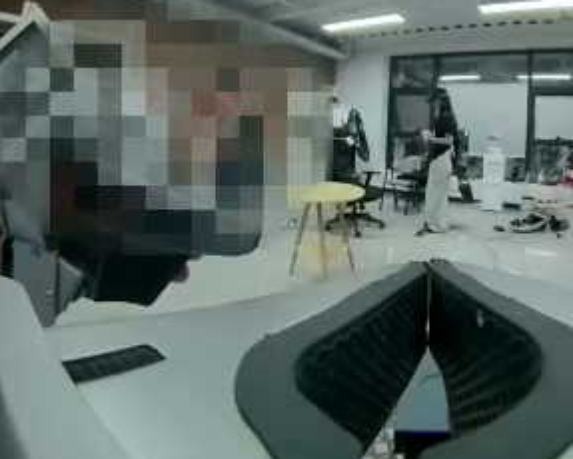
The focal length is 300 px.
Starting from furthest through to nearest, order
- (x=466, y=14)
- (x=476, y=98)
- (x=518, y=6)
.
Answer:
(x=476, y=98) > (x=466, y=14) > (x=518, y=6)

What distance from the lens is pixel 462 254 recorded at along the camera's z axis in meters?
2.548

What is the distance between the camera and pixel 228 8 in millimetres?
3411

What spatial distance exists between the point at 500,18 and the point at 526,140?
1.921m

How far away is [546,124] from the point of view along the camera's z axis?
3022 millimetres

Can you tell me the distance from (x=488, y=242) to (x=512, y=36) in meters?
3.122

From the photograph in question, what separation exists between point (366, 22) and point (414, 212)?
2.612 m

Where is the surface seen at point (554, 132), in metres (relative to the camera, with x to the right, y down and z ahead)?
(3.676, -1.136, 2.971)

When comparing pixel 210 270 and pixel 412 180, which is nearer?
pixel 210 270

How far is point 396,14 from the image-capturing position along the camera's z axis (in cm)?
267.5

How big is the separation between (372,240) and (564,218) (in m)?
2.337

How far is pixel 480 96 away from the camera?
11.841 feet

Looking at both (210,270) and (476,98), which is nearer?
(210,270)

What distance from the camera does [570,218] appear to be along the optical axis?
8.659ft

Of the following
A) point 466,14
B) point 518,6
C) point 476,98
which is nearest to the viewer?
point 518,6

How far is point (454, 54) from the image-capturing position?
3.682 metres

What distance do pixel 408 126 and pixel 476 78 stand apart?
56.69 inches

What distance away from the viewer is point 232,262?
2.862 metres

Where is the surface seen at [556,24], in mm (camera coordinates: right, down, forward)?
(3517, -2638, 2294)

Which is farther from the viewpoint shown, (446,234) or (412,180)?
(412,180)

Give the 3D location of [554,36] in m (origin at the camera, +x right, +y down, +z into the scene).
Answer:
(3.508, -2.474, 2.390)

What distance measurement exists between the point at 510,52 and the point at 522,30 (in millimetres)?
401

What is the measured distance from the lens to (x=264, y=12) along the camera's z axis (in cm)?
382.5
